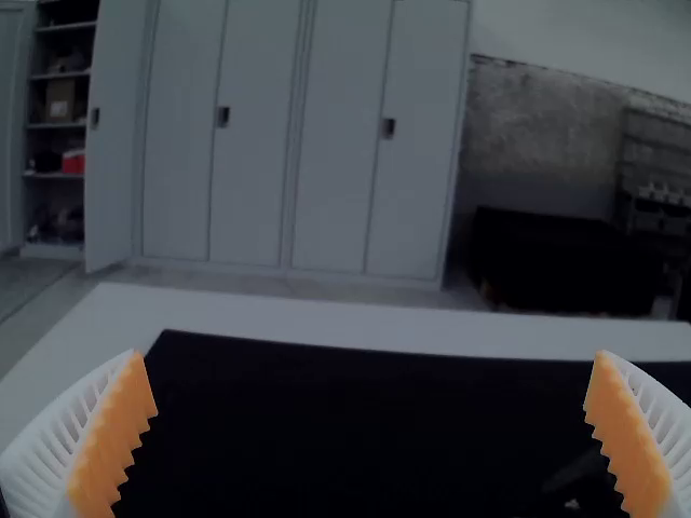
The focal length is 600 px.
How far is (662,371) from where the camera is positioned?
954mm

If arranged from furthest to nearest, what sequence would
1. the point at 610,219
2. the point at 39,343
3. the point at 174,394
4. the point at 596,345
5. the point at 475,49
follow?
the point at 610,219
the point at 475,49
the point at 596,345
the point at 39,343
the point at 174,394

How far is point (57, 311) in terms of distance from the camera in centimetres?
280.4

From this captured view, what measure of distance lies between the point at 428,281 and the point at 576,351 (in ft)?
8.830

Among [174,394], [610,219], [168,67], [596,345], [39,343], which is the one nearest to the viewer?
[174,394]

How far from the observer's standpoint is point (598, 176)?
4130mm

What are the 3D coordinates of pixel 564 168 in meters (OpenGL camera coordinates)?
(1.367, 0.736, -4.110)

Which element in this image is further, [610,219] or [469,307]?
[610,219]

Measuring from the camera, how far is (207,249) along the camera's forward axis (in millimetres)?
3631

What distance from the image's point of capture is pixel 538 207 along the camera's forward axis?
4188 mm

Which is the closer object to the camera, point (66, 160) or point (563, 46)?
point (66, 160)

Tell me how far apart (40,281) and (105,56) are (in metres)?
1.436

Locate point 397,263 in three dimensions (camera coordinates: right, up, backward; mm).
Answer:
(130, 36, -3710)

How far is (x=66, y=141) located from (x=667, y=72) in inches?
183.25

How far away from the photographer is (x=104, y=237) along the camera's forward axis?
130.21 inches

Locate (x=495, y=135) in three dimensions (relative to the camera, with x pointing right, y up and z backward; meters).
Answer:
(0.829, 0.943, -4.025)

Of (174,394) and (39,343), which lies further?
(39,343)

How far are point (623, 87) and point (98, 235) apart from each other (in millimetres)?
3798

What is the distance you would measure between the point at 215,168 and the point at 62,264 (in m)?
1.296

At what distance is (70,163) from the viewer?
135.59 inches

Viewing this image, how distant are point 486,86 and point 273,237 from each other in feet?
5.879

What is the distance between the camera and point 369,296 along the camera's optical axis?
3.575 metres

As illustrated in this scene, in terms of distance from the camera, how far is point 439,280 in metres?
3.749
